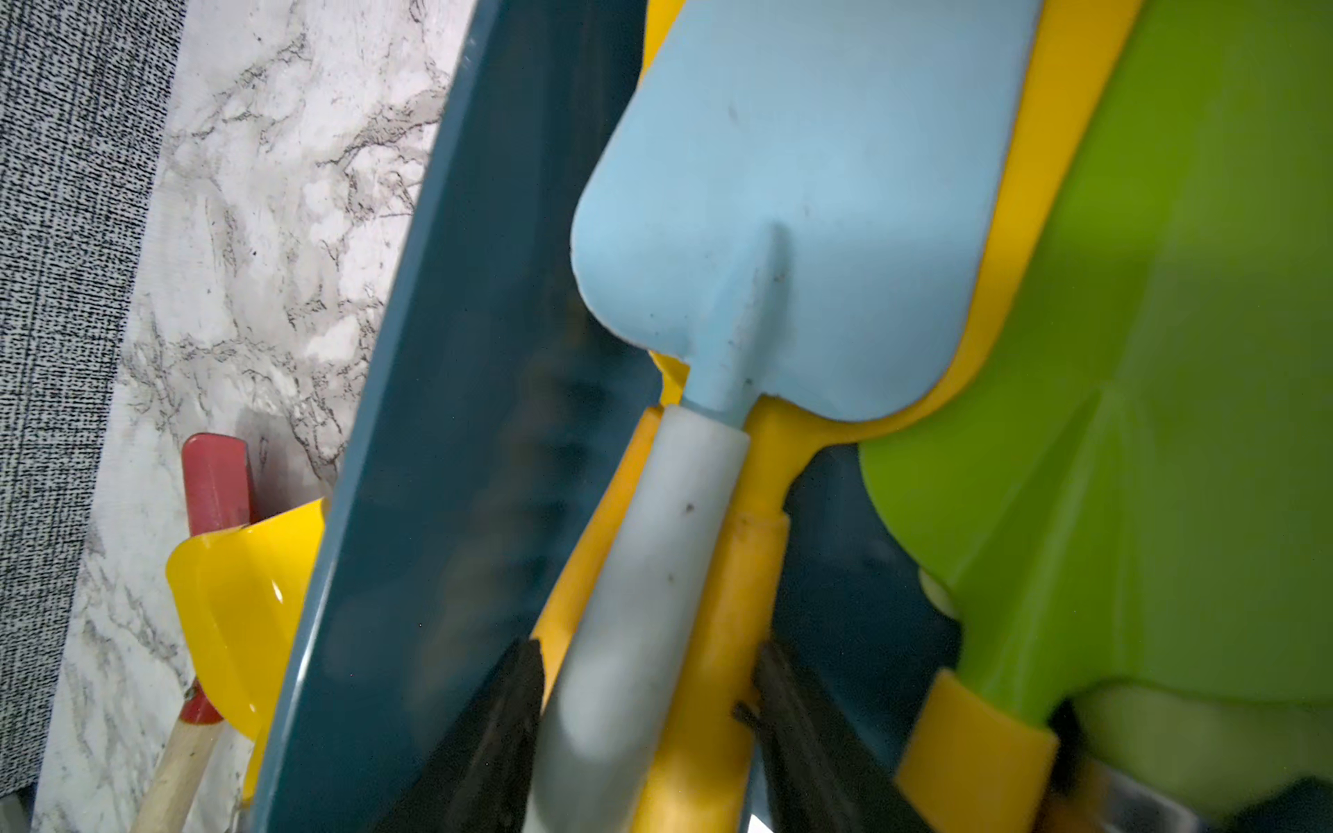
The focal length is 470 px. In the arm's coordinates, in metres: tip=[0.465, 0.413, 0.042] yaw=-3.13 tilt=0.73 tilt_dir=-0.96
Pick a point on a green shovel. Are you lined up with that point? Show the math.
Green shovel: at (1154, 362)
Where the gripper would land, going straight down: (651, 670)
Error right in the image ~ 0.080 m
Error up in the image ~ 0.052 m
Image right, in the arm's axes = (cos(yaw), sin(yaw)) = (cos(-3.13), sin(-3.13)) = (-1.000, -0.012)
Image up, in the arm's axes = (-sin(yaw), cos(yaw)) = (0.012, -1.000)
Move = error right * image right + error up * image up = 0.080 * (-1.000, -0.012) + 0.052 * (0.012, -1.000) = (-0.079, -0.053) m
Target = tip + move = (0.465, 0.413) + (-0.079, -0.053) = (0.386, 0.360) m
Distance to move = sqrt((-0.079)**2 + (-0.053)**2) = 0.095 m
Lined up (within 0.02 m)? 0.095 >= 0.02, so no
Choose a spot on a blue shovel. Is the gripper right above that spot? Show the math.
Blue shovel: at (793, 216)
Where the gripper would land, going straight down: (651, 670)
Error right in the image ~ 0.033 m
Error up in the image ~ 0.079 m
Image right, in the arm's axes = (cos(yaw), sin(yaw)) = (cos(-3.13), sin(-3.13)) = (-1.000, -0.012)
Image up, in the arm's axes = (-sin(yaw), cos(yaw)) = (0.012, -1.000)
Move = error right * image right + error up * image up = 0.033 * (-1.000, -0.012) + 0.079 * (0.012, -1.000) = (-0.032, -0.079) m
Target = tip + move = (0.465, 0.413) + (-0.032, -0.079) = (0.433, 0.334) m
Distance to move = sqrt((-0.032)**2 + (-0.079)**2) = 0.085 m
Lined up (within 0.02 m)? 0.085 >= 0.02, so no
